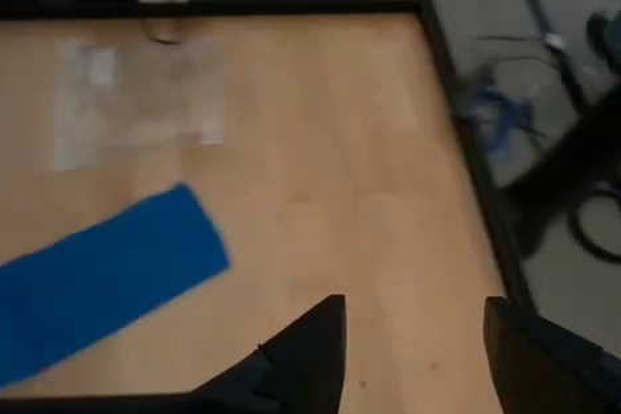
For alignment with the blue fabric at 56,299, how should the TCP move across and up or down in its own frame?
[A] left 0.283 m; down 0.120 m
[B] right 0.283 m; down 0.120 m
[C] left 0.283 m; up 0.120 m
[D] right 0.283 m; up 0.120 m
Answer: [A]
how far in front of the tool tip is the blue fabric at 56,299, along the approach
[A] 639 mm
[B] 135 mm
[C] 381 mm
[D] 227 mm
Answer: [D]
